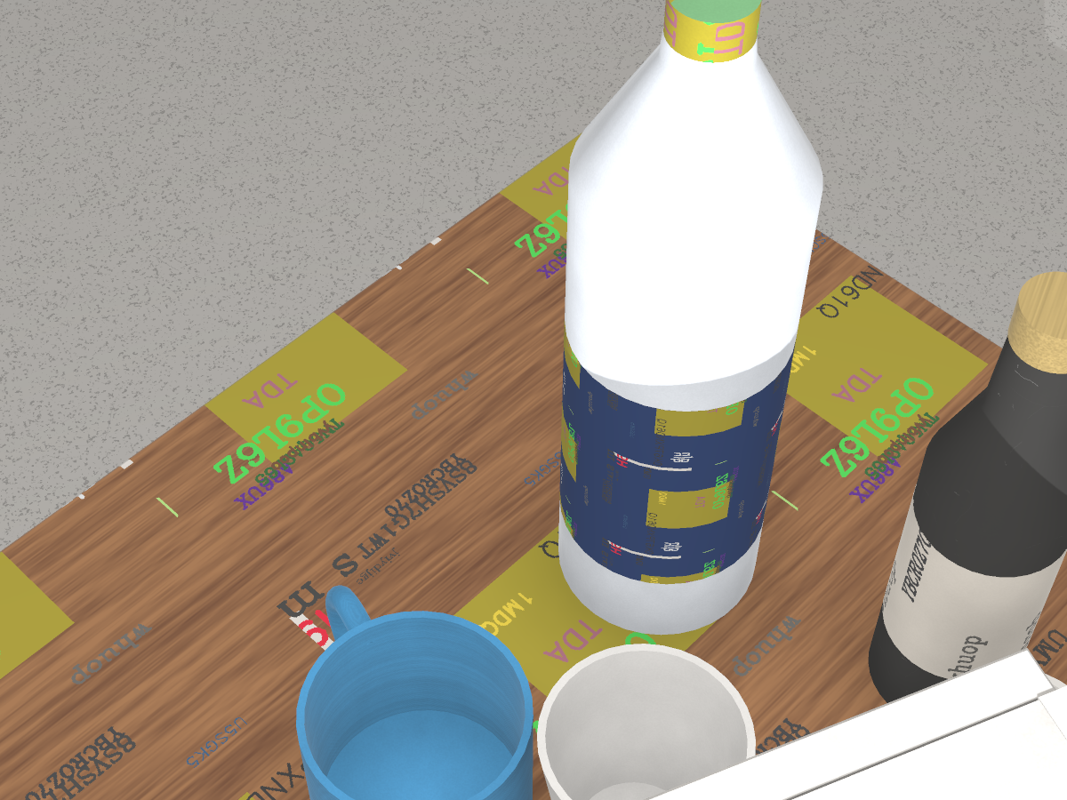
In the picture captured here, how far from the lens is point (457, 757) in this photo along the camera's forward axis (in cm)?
74.5

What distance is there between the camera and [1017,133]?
1.910m

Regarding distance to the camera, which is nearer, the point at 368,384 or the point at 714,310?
the point at 714,310

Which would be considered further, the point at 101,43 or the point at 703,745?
the point at 101,43

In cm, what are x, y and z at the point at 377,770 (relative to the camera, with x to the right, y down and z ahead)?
(-6.3, 15.0, 74.1)

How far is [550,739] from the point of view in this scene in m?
0.671

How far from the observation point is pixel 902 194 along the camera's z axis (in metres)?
1.853

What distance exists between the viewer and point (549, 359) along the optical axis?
0.883m

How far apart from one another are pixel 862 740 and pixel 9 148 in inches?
62.64

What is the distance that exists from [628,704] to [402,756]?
10.3cm

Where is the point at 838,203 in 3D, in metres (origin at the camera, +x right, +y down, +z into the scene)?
(0.309, -0.199, 1.845)

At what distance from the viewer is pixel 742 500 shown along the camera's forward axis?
0.725 m

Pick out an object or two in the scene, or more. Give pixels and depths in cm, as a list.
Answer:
- bottle (680,323): 62.8 cm

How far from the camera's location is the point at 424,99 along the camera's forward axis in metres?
1.939

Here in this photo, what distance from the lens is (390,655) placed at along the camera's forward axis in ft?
2.364

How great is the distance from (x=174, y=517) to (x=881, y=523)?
319 millimetres

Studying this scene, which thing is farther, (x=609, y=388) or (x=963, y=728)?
(x=609, y=388)

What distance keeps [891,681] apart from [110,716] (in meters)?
0.324
